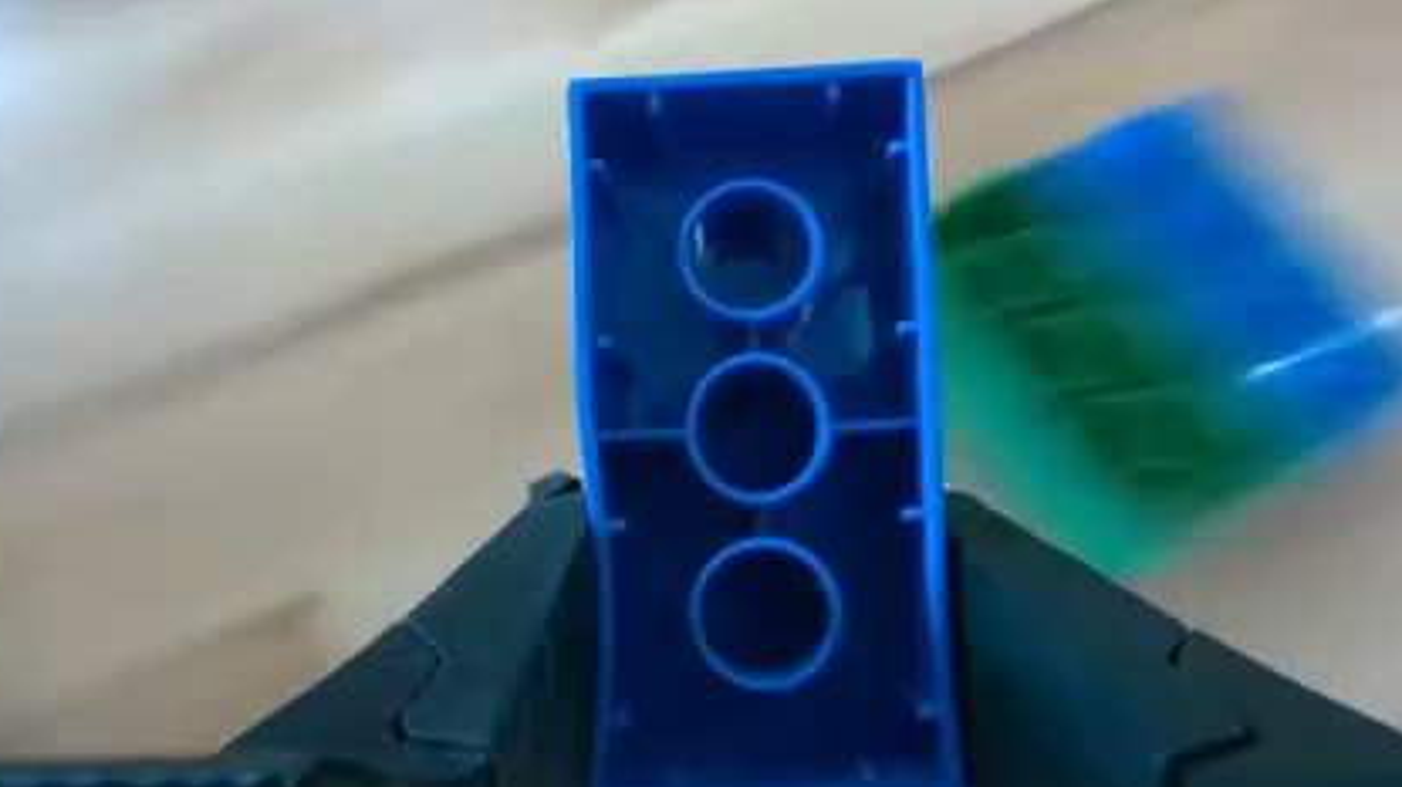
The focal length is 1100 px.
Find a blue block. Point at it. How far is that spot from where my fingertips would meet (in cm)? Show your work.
Where the fingertips would meet: pixel (763, 536), depth ~ 11.0 cm
Blue block: pixel (744, 170), depth ~ 9.6 cm
Ahead = object depth - fingertip depth = 9.6 - 11.0 = -1.4 cm
Right of the fingertips ~ -0.3 cm
Down from the fingertips ~ -3.4 cm
Distance = sqrt(ahead**2 + right**2 + down**2) = sqrt((-1.4)**2 + (-0.3)**2 + (-3.4)**2) = 3.7 cm
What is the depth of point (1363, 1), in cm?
23.1
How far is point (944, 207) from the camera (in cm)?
18.3
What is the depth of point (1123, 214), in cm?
18.4
